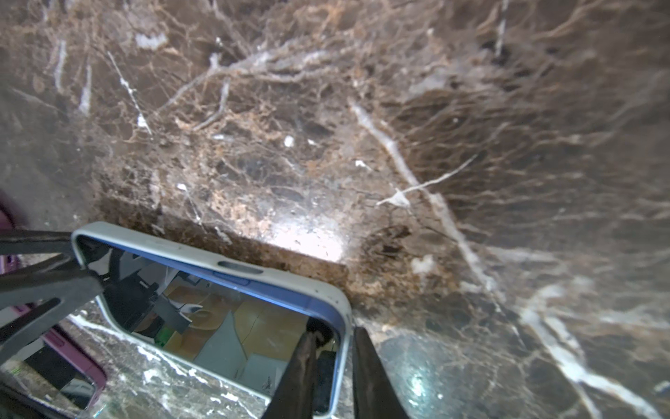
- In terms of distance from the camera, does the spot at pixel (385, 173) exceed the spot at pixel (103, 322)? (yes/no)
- no
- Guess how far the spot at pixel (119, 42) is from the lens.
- 97mm
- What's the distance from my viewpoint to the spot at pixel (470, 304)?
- 89mm
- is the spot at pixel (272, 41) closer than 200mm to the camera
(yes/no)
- yes
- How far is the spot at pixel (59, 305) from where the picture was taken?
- 113mm
